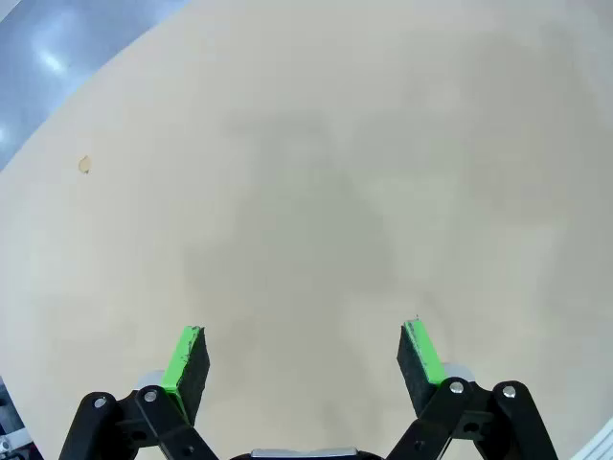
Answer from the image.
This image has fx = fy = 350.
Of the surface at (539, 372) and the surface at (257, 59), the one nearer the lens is the surface at (539, 372).
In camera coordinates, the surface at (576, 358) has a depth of 22.2 cm.
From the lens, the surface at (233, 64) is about 28.3 cm away.
